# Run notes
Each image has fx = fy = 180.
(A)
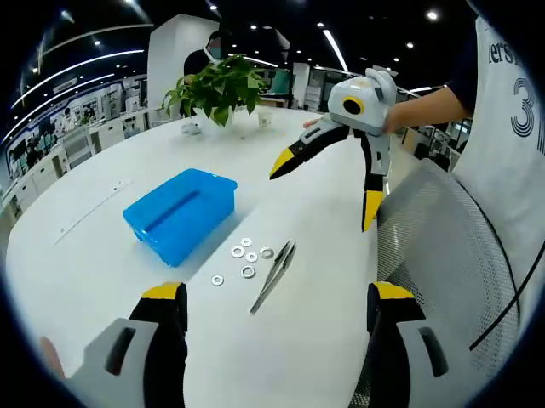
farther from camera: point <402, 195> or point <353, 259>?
point <402, 195>
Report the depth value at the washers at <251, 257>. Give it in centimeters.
23.3 centimetres
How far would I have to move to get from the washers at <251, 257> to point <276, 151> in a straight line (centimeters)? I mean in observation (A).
40.8 centimetres
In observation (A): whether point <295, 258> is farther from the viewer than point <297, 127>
no
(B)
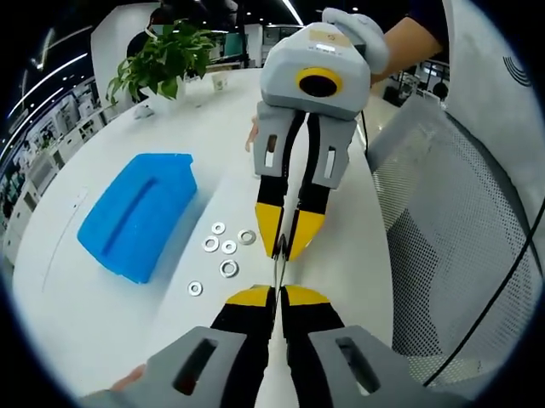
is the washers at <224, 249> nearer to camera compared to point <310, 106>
no
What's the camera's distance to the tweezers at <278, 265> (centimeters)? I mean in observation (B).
16.8 centimetres
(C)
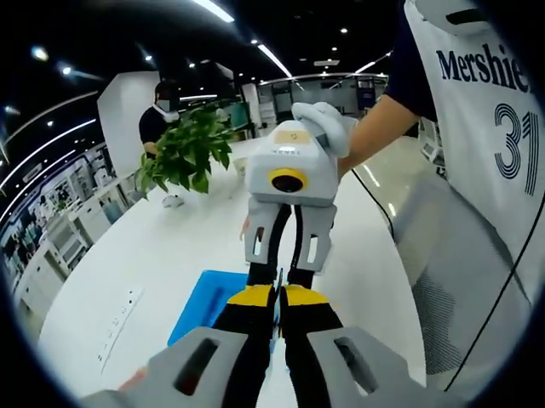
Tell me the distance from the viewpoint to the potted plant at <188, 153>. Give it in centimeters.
46.3 centimetres
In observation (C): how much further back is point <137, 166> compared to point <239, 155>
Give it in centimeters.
129.6 centimetres
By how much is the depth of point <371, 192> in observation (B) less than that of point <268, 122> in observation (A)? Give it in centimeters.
52.7 centimetres
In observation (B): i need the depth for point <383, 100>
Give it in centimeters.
366.2 centimetres
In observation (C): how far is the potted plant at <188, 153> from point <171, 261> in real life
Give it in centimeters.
30.6 centimetres
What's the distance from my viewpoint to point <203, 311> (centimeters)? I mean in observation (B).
13.5 centimetres
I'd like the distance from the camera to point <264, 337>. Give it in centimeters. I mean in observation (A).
14.7 centimetres
